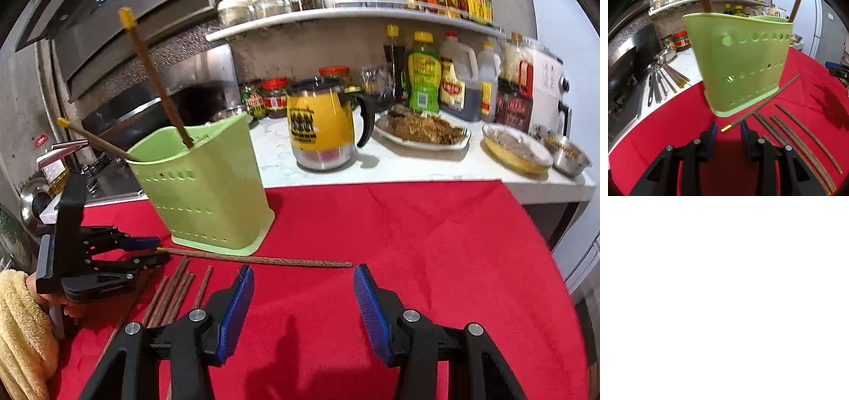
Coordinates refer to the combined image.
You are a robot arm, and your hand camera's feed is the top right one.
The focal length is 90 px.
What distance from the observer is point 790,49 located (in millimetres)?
323

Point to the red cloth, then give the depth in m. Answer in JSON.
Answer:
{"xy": [675, 120], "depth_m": 0.140}

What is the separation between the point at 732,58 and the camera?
77 mm

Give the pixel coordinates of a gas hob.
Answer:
(621, 90)

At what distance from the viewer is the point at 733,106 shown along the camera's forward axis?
13.5 cm

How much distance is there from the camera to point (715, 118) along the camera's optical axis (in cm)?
13.9

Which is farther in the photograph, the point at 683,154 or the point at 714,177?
the point at 714,177

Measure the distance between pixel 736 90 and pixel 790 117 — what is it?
101mm

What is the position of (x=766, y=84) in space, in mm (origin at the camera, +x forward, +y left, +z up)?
(135, -59, 26)

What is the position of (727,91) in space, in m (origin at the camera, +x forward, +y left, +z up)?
(0.107, 0.001, 0.012)

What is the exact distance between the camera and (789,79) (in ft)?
0.600

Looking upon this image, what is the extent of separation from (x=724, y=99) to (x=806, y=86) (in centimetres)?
20.6

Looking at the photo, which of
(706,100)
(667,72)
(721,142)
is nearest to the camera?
(721,142)

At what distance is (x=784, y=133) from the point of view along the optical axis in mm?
113

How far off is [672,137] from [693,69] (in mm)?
198

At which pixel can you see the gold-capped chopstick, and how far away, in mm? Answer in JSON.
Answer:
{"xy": [760, 104], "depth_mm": 148}

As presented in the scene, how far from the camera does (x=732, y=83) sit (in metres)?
0.101

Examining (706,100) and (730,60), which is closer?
(730,60)

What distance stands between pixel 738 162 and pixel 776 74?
0.451 feet

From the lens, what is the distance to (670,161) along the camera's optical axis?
5.0 cm
